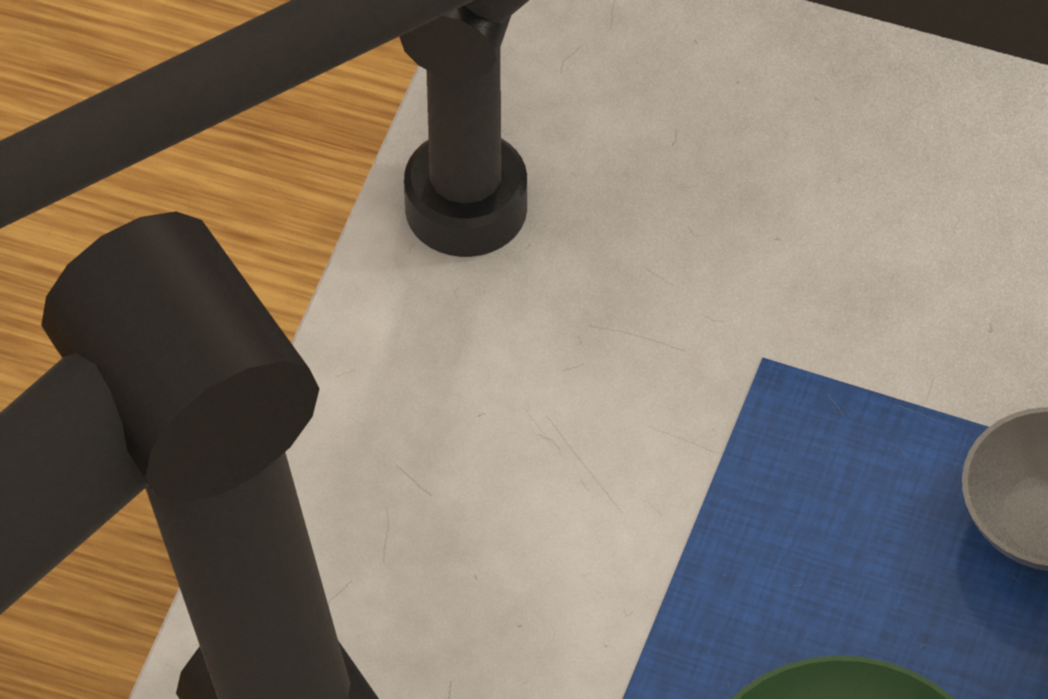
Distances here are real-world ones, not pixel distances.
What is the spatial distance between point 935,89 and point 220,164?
37.18 inches

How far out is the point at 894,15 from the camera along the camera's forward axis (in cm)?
253.0

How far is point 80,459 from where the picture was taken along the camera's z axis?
1616 millimetres

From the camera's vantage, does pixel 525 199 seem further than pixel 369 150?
No

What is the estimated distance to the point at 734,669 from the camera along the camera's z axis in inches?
83.13

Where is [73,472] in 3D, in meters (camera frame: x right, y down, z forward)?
(-0.180, 0.049, 1.617)

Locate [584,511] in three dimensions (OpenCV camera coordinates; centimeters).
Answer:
(3.2, 8.7, 216.7)

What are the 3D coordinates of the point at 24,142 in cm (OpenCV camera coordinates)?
(-24.9, -10.3, 202.2)

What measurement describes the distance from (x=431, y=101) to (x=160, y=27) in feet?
3.530

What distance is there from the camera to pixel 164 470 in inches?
63.66

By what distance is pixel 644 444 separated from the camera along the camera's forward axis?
2191 mm

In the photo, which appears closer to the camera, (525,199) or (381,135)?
(525,199)

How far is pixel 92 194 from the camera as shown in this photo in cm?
312.9

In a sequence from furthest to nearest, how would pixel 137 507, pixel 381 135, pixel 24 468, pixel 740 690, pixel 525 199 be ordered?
pixel 381 135 > pixel 137 507 > pixel 525 199 > pixel 740 690 > pixel 24 468

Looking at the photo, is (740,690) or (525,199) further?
(525,199)

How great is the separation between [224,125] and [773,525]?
3.620ft

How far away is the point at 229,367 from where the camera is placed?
1.596 meters

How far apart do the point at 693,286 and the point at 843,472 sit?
0.145 m

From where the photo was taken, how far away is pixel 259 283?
3082 mm

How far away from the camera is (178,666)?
2.113m

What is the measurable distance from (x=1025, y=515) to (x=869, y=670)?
0.146 m

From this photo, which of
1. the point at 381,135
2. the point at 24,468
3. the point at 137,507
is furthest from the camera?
the point at 381,135

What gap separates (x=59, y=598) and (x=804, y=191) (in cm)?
85.2
